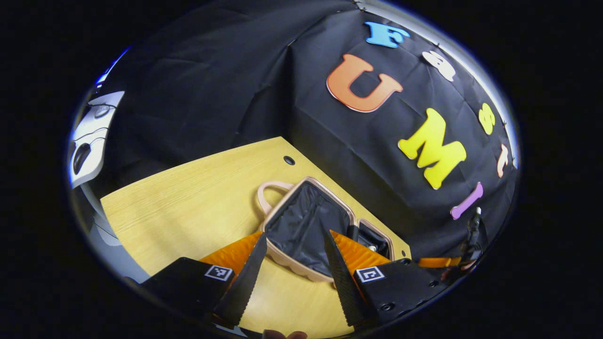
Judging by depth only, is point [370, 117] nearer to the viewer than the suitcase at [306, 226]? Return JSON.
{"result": false}
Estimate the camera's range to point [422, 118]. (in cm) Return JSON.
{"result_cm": 41.6}
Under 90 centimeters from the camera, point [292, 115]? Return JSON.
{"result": true}
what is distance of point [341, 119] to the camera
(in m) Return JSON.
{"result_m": 0.548}
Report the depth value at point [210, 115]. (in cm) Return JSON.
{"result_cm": 45.2}
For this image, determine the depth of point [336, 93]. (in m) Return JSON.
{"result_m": 0.513}
